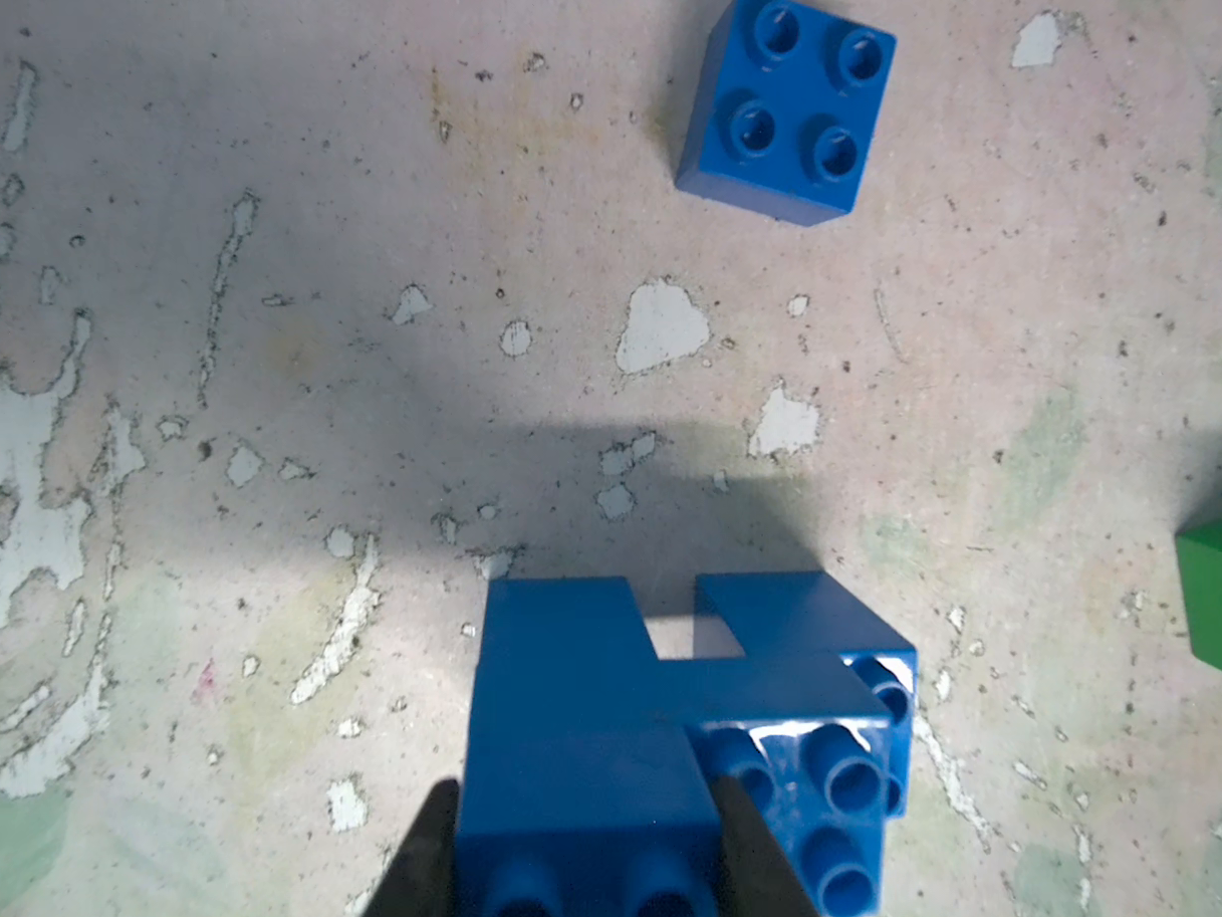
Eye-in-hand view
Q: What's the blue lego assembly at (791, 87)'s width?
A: about 31 mm
